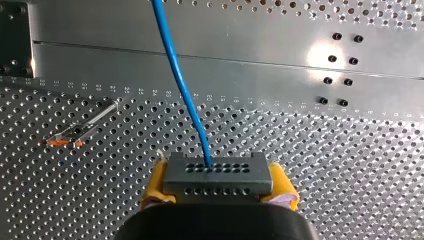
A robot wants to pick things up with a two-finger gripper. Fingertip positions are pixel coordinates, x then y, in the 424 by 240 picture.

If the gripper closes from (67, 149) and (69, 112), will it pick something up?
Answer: Yes

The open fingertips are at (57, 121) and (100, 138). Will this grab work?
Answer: Yes

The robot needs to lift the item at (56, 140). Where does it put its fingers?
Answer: [[75, 149], [81, 117]]

